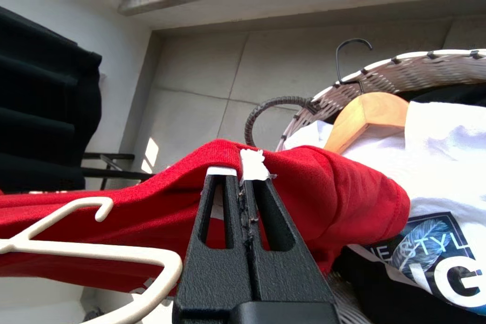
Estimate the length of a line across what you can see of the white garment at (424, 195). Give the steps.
Real span ≈ 20.5 cm
Opposite edges: (424, 104), (424, 289)
Span in the image = 289 − 104 = 185 px
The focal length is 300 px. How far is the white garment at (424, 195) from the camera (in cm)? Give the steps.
Depth = focal length × real span / span in the image = 300 × 20.5 / 185 = 33.2 cm
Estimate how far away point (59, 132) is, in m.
0.609
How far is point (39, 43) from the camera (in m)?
0.560
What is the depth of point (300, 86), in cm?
91.8
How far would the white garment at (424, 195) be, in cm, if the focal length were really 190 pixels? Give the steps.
Depth = focal length × real span / span in the image = 190 × 20.5 / 185 = 21.1 cm
